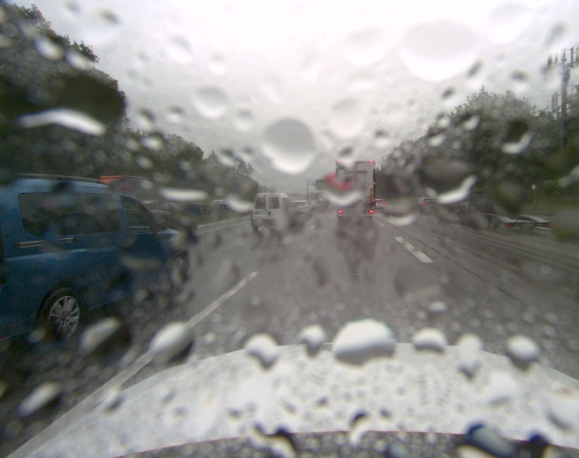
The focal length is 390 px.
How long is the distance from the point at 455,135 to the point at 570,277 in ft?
195

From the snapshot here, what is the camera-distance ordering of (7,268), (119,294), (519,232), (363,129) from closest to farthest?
(7,268), (119,294), (519,232), (363,129)

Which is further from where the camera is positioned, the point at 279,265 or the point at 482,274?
the point at 279,265

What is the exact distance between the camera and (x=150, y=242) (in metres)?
6.22

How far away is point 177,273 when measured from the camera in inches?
281

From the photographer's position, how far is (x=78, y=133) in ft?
211

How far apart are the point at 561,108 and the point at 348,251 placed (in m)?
36.8

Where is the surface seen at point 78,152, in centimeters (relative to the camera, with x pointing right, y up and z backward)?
(-3091, 1163, -6314)

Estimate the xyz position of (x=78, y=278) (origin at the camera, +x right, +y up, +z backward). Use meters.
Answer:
(-2.23, -0.50, -4.69)

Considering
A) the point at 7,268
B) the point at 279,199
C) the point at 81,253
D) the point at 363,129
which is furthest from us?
the point at 363,129

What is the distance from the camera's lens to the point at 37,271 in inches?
164

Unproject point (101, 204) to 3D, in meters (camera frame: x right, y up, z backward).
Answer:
(-2.30, 0.33, -5.29)

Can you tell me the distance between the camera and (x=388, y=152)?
79.2ft

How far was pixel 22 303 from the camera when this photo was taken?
12.9 feet

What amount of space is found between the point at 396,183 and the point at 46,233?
22200 millimetres

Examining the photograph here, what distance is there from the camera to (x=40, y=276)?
4.13m

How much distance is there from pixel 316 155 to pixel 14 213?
71.0 ft

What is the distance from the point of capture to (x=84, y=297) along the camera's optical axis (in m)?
4.83

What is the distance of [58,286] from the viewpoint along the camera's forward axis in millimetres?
4499

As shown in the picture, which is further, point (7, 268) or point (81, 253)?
point (81, 253)

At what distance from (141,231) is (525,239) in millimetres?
14381

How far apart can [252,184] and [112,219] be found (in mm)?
14116

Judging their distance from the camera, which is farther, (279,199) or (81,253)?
(279,199)
